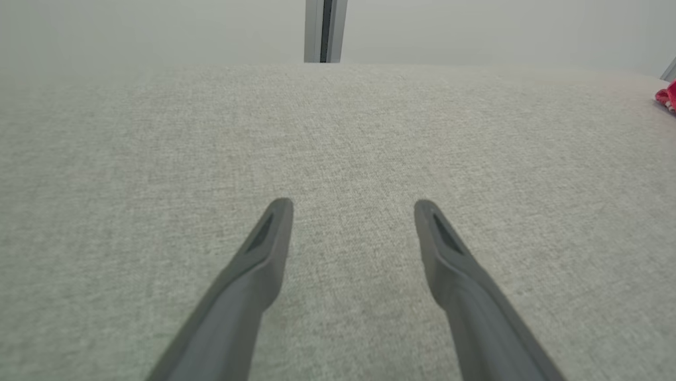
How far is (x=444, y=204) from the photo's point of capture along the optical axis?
5.91 inches

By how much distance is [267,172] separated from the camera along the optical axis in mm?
158

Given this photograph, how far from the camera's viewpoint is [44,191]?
141mm

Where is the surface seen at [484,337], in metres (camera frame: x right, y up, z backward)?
(0.028, -0.029, -0.061)

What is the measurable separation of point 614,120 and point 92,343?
0.35m

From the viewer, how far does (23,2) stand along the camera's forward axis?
1.387ft

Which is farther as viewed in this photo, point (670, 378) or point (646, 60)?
point (646, 60)

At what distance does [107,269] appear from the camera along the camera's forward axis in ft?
0.38

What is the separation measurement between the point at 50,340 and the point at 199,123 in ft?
0.40

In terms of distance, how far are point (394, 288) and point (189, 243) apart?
0.08 m

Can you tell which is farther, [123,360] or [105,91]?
[105,91]

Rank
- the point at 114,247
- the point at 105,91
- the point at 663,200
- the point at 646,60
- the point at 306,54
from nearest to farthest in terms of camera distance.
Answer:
the point at 114,247
the point at 663,200
the point at 105,91
the point at 306,54
the point at 646,60

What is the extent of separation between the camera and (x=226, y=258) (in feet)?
0.40

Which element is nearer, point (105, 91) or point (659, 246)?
point (659, 246)

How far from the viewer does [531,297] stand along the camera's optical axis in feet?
0.39

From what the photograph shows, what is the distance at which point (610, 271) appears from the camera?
129 mm

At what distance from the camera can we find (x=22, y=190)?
14.0 centimetres

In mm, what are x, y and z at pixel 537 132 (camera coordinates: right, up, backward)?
(138, 40, -212)

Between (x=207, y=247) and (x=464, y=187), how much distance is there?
4.75 inches

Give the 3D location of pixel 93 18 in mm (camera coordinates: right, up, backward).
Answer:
(-338, 239, -457)

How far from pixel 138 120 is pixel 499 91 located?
0.27 metres

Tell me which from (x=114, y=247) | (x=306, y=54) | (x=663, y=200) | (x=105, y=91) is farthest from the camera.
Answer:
(x=306, y=54)

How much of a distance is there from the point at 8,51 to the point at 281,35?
0.38 m
